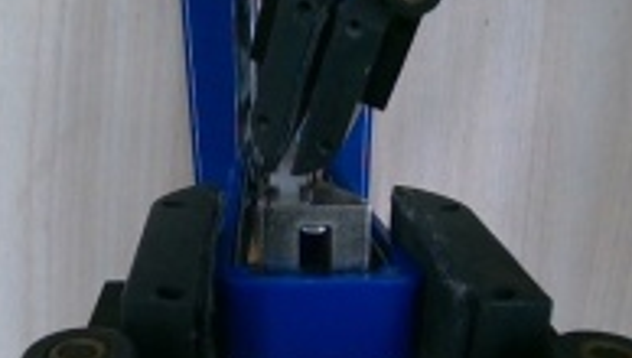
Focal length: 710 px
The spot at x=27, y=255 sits 21cm from the camera.
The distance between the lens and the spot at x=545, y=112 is 22cm.
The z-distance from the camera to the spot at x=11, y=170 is 21cm.
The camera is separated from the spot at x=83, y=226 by 21cm.
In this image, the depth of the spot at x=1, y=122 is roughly 21cm.
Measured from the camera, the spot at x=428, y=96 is 22cm away.
